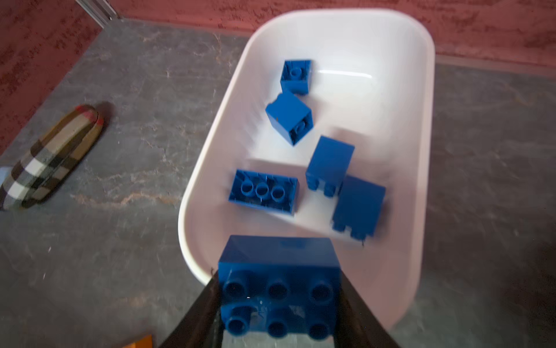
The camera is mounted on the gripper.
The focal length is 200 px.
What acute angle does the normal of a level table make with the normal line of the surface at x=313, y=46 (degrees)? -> 80°.
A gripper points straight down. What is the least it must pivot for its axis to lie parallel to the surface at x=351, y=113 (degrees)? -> 88°.
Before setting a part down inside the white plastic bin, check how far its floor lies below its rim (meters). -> 0.063 metres.
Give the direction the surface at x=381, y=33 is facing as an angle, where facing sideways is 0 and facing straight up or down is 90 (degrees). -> 7°.
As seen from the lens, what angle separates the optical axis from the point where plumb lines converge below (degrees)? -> 23°.
